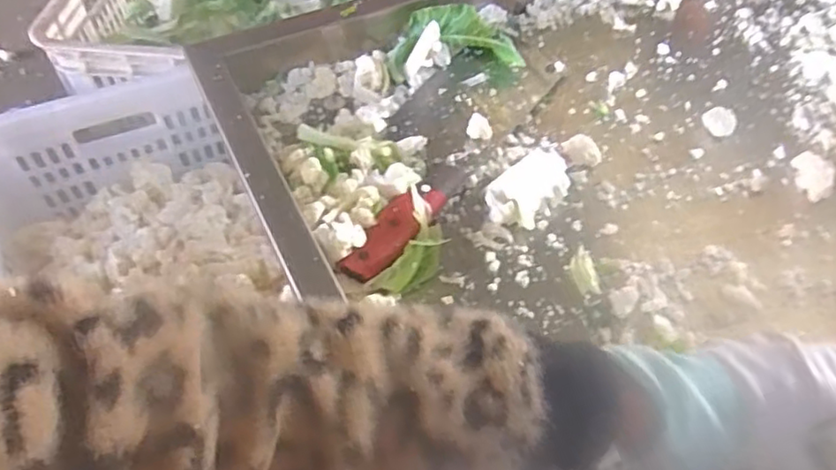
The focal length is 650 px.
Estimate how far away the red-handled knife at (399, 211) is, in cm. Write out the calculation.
Edges: (561, 77), (364, 282)
Actual size parallel to the image plane ≈ 23.5 cm
Size in the image = sqrt((561 - 364)^2 + (282 - 77)^2) = 284 px
Depth = focal length * actual size / size in the image = 650 * 23.5 / 284 = 53.8 cm
